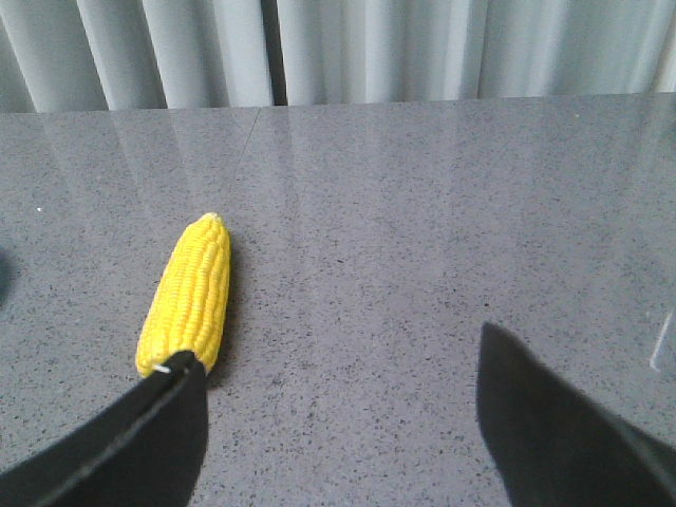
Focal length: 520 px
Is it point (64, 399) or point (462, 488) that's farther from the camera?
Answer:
Point (64, 399).
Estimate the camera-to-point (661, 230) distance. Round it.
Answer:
It's 46 cm away.
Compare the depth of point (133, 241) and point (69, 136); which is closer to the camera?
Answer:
I'd say point (133, 241).
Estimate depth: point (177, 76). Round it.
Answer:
About 73 cm.
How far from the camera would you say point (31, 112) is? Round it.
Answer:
It's about 77 cm away.
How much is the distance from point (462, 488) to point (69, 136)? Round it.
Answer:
About 64 cm.
